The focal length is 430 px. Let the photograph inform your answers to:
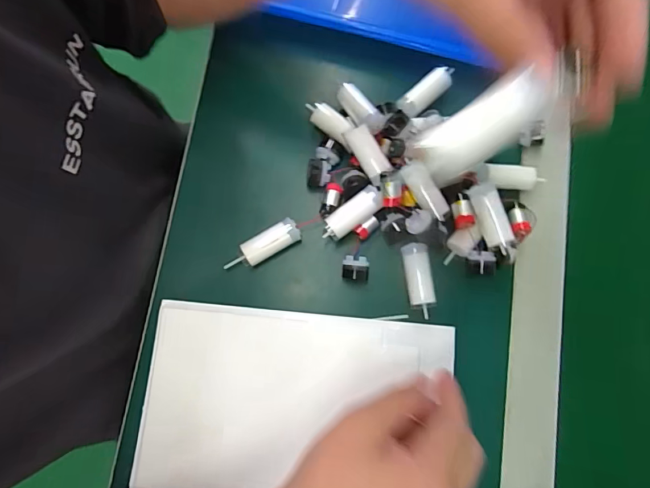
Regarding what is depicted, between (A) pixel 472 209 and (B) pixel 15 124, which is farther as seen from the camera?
(A) pixel 472 209

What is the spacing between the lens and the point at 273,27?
0.396 metres

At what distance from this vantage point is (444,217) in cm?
34.8

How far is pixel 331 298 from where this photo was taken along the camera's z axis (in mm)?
354

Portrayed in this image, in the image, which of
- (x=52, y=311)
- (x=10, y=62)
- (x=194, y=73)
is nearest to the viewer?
(x=10, y=62)

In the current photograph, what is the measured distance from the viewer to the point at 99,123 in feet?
0.888

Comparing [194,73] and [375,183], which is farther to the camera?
[194,73]

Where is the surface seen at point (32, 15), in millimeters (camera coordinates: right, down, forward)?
(-146, -114, 216)

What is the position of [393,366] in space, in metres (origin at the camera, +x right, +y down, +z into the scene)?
(0.053, 0.095, 0.333)

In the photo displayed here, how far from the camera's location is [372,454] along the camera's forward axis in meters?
0.234

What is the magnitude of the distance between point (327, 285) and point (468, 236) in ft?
0.396

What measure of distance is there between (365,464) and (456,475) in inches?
2.00

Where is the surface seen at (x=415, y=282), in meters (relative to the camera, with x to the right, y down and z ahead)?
(0.072, 0.031, 0.340)

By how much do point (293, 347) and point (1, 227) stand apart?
0.208 m

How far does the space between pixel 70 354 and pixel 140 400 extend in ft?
0.266

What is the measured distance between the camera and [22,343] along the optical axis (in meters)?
0.240

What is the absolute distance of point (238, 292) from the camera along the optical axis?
1.168 feet

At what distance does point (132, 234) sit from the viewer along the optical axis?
1.040 ft

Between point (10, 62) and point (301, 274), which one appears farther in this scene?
point (301, 274)

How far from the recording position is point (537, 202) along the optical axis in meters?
0.366

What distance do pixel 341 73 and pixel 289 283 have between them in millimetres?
214

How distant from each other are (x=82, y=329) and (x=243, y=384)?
0.400 ft

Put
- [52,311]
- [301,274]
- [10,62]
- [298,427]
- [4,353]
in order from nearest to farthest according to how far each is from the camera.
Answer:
1. [10,62]
2. [4,353]
3. [52,311]
4. [298,427]
5. [301,274]
